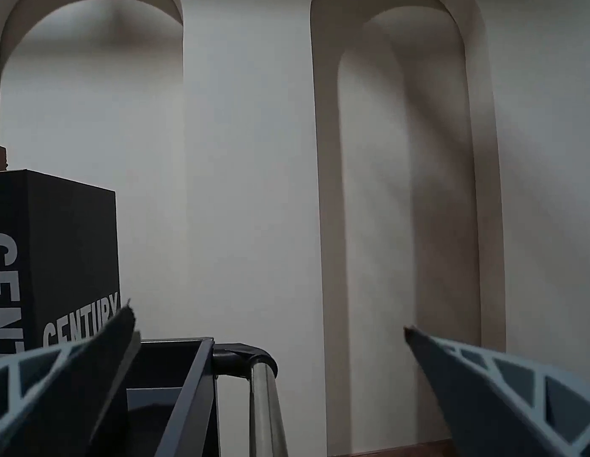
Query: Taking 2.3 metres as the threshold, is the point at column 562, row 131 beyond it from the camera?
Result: no
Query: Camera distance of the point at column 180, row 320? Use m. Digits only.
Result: 1.64
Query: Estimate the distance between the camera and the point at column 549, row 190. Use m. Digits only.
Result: 1.74
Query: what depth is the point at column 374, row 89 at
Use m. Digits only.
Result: 1.82
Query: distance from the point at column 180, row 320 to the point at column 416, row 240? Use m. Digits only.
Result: 1.07
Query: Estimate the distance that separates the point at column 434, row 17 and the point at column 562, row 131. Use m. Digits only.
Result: 0.79
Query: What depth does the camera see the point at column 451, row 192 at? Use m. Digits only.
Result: 1.87
